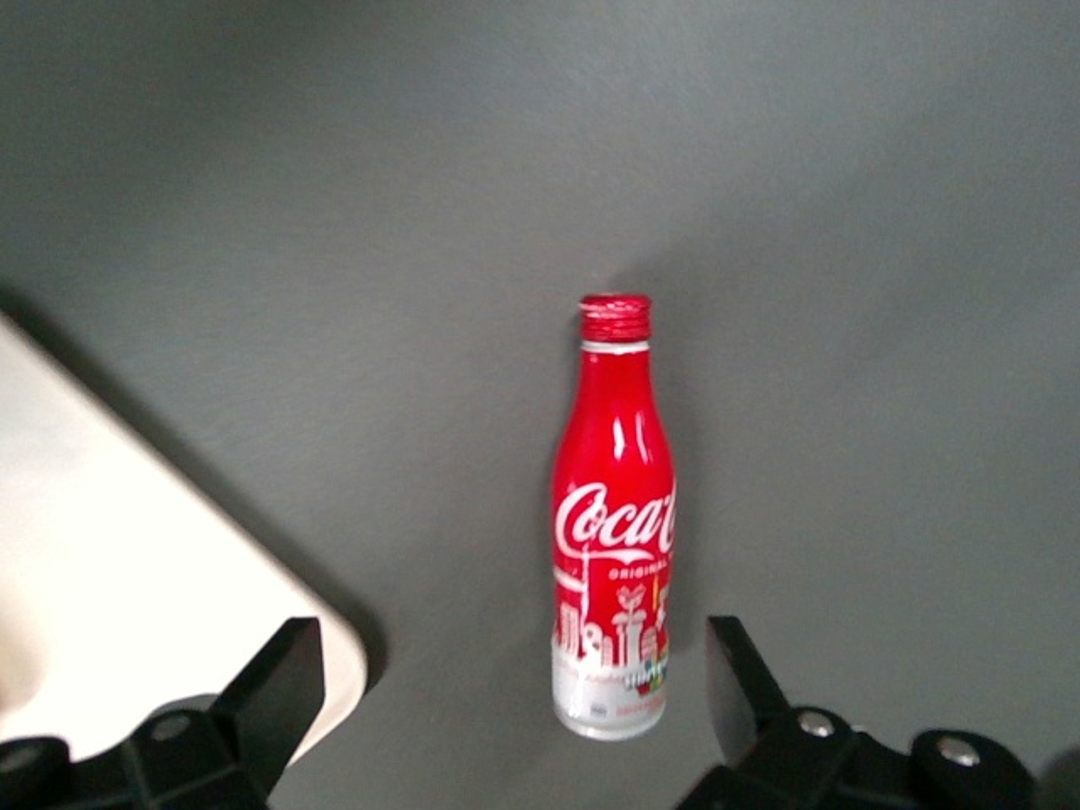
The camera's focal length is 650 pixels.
How wide is the coke bottle seen at (611, 540) from the gripper's point of view, in m? Round it. Answer in JSON.
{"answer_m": 0.05}

The coke bottle seen at (611, 540) and the tray seen at (137, 540): which one is nearer to the camera? Answer in JSON.
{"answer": "coke bottle"}

what length is the coke bottle seen at (611, 540)
Measure in m. Round it. Answer in JSON.
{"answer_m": 0.19}

